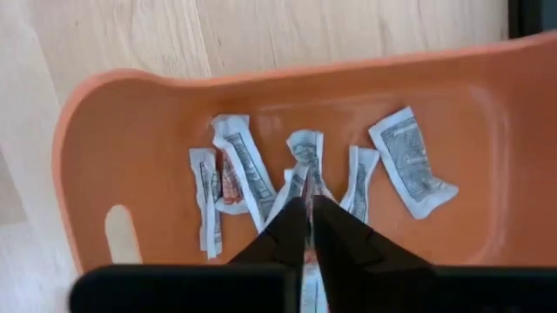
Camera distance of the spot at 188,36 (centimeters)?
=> 15.1 cm
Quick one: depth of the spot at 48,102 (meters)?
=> 0.163 m
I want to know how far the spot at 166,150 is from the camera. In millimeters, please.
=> 141 mm
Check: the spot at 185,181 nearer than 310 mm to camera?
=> yep
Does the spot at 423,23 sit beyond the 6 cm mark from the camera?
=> yep
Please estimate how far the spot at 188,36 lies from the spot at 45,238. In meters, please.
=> 0.159 m
